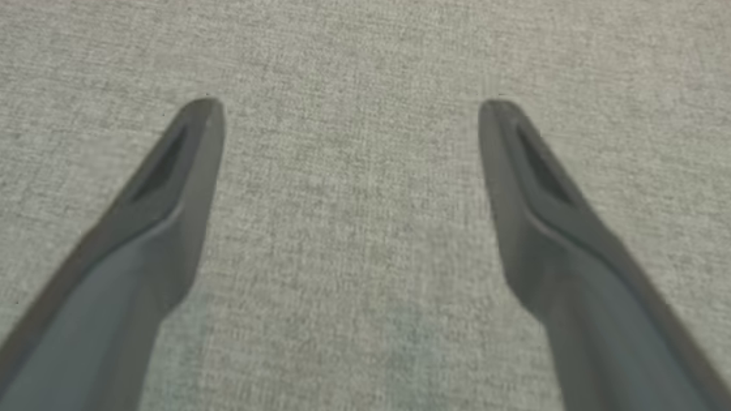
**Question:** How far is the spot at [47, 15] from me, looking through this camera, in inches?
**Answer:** about 6.9 inches

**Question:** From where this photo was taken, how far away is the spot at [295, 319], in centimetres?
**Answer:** about 14.5 centimetres

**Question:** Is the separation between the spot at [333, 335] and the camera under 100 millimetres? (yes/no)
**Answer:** no

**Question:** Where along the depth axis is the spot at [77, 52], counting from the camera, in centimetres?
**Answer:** about 17.0 centimetres

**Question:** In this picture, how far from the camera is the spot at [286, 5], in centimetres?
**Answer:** about 19.0 centimetres

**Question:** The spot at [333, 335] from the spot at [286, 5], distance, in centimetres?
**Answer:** about 10.2 centimetres

